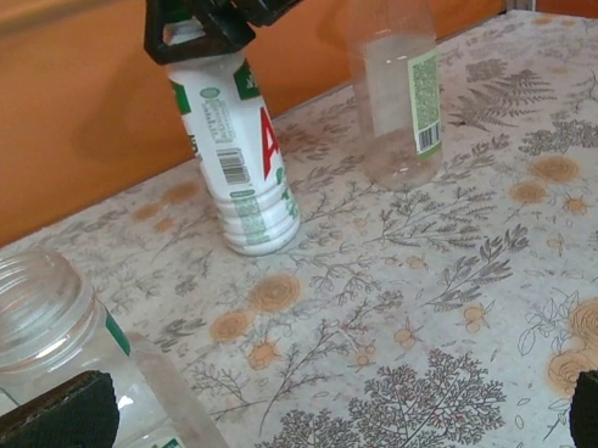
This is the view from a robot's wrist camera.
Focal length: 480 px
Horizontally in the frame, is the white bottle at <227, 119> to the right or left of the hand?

Left

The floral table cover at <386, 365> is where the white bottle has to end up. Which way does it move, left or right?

Right

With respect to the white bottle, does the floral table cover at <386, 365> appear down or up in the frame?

Down

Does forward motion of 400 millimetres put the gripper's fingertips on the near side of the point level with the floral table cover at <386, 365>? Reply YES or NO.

NO

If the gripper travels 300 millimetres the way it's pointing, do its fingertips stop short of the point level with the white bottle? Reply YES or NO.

NO

